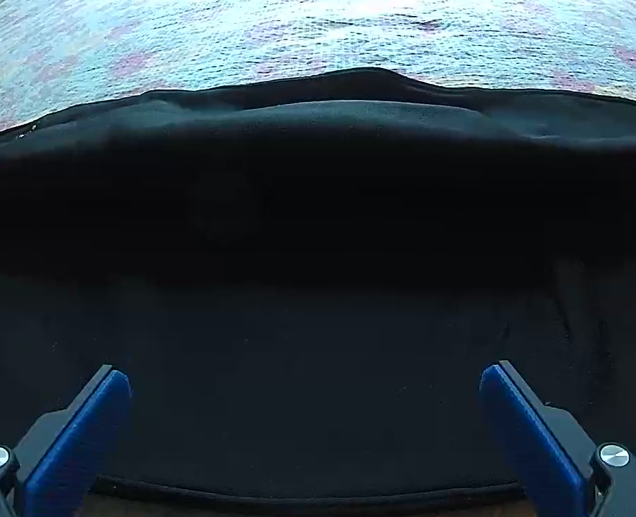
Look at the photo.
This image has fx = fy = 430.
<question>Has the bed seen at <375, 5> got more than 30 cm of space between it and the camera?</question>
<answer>Yes.</answer>
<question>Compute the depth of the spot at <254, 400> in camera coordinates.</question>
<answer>From the lens, the spot at <254, 400> is about 17.0 cm away.</answer>
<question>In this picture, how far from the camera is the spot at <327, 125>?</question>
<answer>The estimated depth of the spot at <327, 125> from the camera is 22.9 cm.</answer>
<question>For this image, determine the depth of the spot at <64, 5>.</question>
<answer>In this image, the depth of the spot at <64, 5> is roughly 75.8 cm.</answer>
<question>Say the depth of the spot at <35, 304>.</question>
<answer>The distance from the camera to the spot at <35, 304> is 20.6 cm.</answer>
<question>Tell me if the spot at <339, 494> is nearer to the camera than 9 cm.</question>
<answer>No.</answer>
